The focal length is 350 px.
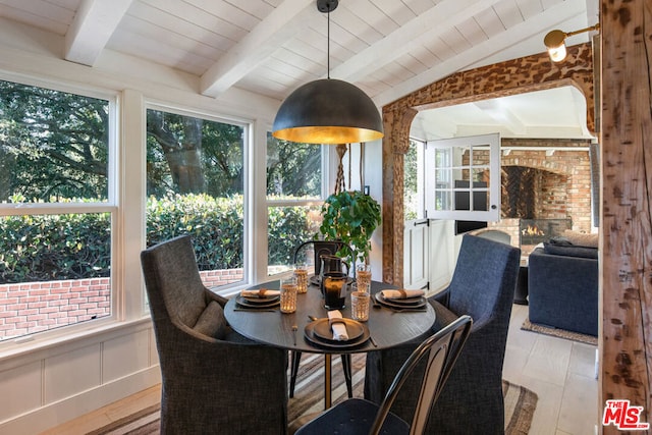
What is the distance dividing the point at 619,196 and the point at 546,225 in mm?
6084

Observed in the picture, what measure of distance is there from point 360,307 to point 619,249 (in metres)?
0.95

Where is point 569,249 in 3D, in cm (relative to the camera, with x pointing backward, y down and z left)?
(-338, 31, -237)

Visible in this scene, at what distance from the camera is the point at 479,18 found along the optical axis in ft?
8.33

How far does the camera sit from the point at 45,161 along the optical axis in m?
2.00

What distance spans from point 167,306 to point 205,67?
69.6 inches

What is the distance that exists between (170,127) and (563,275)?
367 cm

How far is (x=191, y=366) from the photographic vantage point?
1.54m

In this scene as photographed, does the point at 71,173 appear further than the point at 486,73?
No

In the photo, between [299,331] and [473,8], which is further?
[473,8]

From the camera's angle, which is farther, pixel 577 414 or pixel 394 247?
pixel 394 247

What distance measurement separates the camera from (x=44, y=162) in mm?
1994

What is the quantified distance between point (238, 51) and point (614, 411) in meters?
2.54

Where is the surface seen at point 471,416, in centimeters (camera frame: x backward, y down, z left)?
(-154, 88, -64)

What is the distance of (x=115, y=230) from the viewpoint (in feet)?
7.38

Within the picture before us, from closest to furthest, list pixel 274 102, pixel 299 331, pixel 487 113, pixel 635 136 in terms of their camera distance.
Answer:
pixel 635 136 → pixel 299 331 → pixel 274 102 → pixel 487 113

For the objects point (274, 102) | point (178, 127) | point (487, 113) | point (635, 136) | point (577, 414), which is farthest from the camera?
point (487, 113)

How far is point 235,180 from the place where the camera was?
2.97 m

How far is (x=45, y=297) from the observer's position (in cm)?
203

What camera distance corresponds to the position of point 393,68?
10.1ft

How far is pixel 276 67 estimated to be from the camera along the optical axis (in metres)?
2.71

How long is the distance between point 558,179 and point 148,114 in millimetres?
6753

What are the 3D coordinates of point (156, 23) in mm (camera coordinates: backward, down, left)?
(-1994, -1108, 971)
